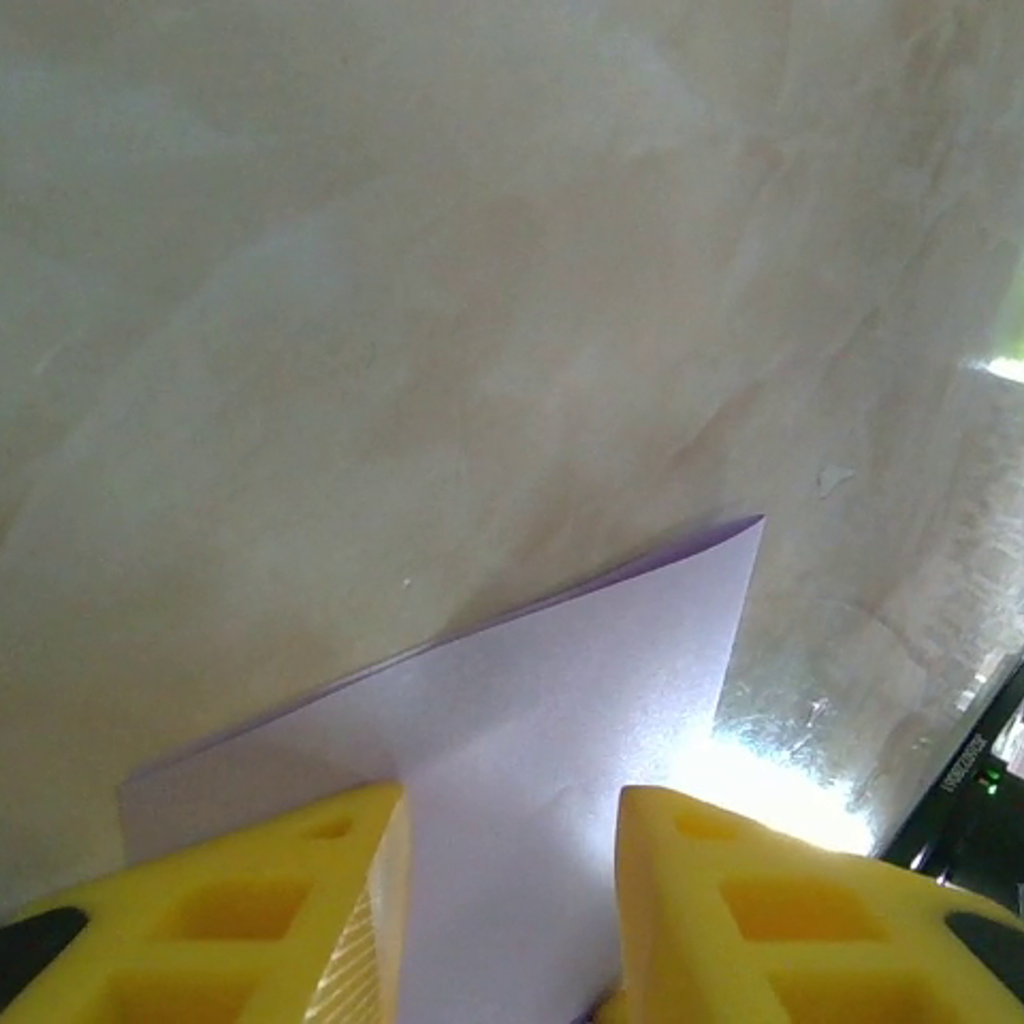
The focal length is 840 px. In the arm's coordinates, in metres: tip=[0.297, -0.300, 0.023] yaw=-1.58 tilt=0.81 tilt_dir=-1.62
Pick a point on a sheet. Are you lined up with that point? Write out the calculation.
Sheet: at (562, 705)
Where the gripper would land if lowered vertically: (448, 778)
Offset right in the picture: about 0.020 m
Offset up in the picture: about -0.001 m
Picture right, in the arm's axes = (cos(yaw), sin(yaw)) = (cos(-1.58), sin(-1.58)) = (-0.009, -1.000)
Picture up, in the arm's axes = (-sin(yaw), cos(yaw)) = (1.000, -0.009)
Move = offset right * picture right + offset up * picture up = 0.020 * (-0.009, -1.000) + (-0.001) * (1.000, -0.009) = (-0.001, -0.020) m
New position = tip + move = (0.297, -0.300) + (-0.001, -0.020) = (0.296, -0.320) m
Length of the move = sqrt((-0.001)^2 + (-0.020)^2) = 0.02002 m
Lined up (within 0.02 m)? 0.02002 >= 0.02, so no
